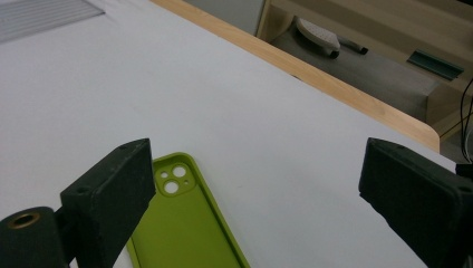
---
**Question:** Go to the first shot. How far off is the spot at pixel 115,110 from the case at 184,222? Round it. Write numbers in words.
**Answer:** fifteen centimetres

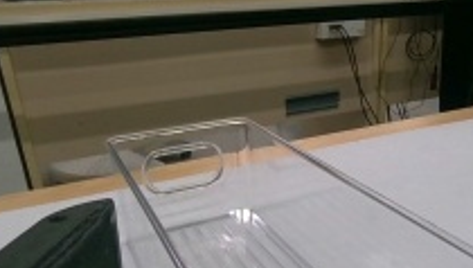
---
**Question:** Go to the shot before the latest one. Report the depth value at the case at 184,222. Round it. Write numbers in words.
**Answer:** twenty centimetres

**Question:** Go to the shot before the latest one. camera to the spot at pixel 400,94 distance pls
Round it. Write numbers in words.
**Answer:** one hundred sixty-six centimetres

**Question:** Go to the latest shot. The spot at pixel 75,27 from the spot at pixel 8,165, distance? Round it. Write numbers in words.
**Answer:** fifty centimetres

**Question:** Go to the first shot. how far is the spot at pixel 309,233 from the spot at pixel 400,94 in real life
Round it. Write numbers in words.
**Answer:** one hundred eighty-two centimetres

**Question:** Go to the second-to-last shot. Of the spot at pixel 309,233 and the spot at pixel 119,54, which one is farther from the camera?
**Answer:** the spot at pixel 119,54

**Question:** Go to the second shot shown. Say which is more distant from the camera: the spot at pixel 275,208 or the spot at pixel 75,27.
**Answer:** the spot at pixel 75,27

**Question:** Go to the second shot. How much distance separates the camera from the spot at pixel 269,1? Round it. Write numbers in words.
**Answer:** one hundred fifty-two centimetres

